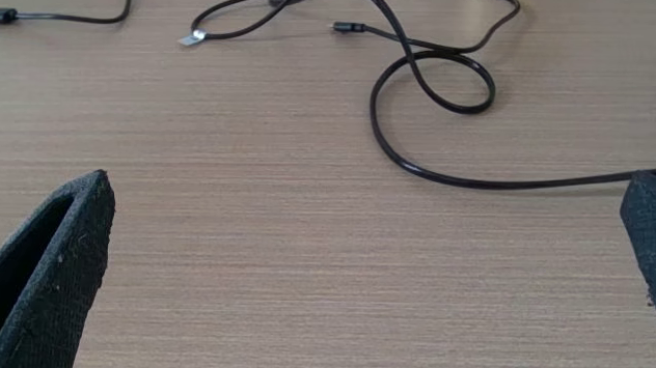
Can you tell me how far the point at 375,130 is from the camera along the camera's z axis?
1.172 feet

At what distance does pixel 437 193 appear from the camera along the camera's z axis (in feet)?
1.066

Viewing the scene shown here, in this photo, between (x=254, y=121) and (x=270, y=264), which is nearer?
(x=270, y=264)

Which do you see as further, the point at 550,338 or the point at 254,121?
the point at 254,121

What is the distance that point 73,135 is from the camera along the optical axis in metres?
0.365

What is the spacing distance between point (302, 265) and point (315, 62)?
0.562 ft

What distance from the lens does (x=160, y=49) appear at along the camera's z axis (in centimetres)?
43.7

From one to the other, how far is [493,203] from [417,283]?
6.5 centimetres

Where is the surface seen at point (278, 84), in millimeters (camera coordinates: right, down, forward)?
(-29, -59, 401)

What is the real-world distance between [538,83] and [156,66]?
23.2cm

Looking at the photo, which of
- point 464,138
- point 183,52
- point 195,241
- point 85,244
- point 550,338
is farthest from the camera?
point 183,52

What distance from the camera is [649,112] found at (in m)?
0.377

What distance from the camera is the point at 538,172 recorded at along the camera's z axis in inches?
13.24

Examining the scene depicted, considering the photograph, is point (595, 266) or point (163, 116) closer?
point (595, 266)

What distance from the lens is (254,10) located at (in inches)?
18.75

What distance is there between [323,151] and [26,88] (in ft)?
0.626

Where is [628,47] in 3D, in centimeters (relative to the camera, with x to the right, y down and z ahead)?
(19.0, -8.6, 43.0)

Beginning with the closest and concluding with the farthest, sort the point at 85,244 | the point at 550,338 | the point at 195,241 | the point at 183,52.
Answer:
the point at 85,244, the point at 550,338, the point at 195,241, the point at 183,52

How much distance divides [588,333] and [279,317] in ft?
0.397

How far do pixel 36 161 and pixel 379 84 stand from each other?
19.1cm

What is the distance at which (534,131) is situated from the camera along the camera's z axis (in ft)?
1.193

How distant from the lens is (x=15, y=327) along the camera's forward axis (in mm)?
80

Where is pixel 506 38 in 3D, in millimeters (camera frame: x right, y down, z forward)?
(115, -93, 439)
